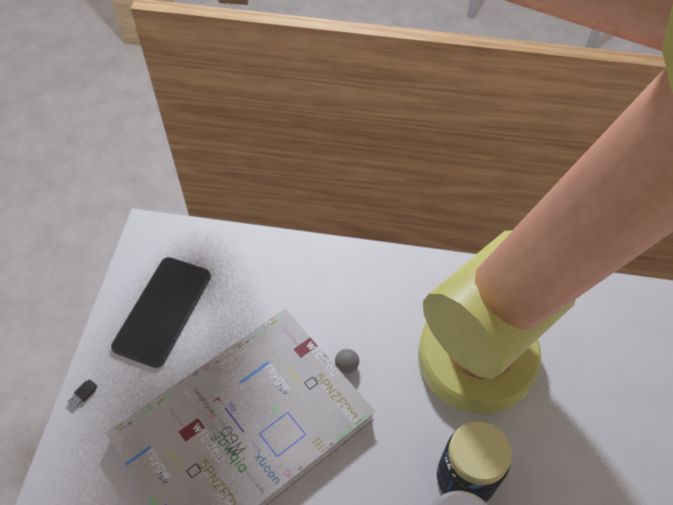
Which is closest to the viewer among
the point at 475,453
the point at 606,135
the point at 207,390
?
the point at 606,135

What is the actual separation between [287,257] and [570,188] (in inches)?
19.18

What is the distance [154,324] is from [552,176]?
0.606 metres

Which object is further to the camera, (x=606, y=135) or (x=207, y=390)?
(x=207, y=390)

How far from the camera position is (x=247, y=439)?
777mm

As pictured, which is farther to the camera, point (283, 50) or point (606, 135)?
point (283, 50)

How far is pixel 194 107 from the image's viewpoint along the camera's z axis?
1.050m

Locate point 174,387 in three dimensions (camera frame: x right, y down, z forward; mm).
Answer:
(-184, 153, 810)

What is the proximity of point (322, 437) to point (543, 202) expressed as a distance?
0.368m

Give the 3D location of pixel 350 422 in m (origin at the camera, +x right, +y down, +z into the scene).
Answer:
(0.015, 0.188, 0.789)

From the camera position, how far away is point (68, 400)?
821mm

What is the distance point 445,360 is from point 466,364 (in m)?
0.073

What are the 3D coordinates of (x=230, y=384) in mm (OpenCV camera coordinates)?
(-120, 150, 812)

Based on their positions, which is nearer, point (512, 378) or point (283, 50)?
point (512, 378)

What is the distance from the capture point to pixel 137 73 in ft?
6.959

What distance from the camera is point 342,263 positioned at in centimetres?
93.4

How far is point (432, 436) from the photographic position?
0.807m

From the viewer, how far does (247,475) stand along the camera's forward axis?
2.480ft

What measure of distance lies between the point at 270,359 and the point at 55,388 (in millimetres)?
939

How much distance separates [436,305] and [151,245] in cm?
41.8

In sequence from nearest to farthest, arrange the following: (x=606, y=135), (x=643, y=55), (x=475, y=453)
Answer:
(x=606, y=135) → (x=475, y=453) → (x=643, y=55)

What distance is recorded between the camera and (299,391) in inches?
31.80

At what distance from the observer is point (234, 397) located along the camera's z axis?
2.636 ft
